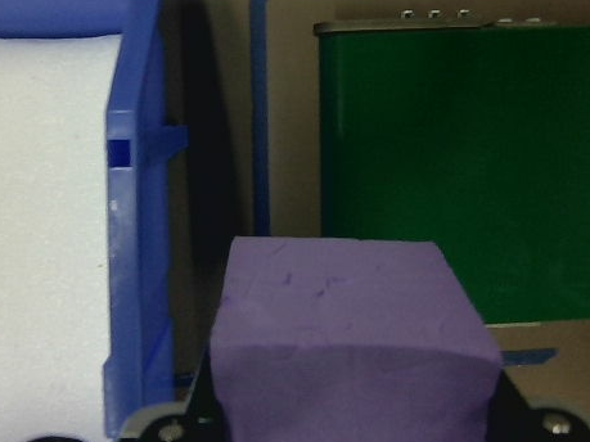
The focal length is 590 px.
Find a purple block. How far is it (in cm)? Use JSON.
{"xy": [348, 347], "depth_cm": 13.2}
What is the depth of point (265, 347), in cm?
13.1
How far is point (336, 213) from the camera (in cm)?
30.0
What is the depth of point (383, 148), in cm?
29.6
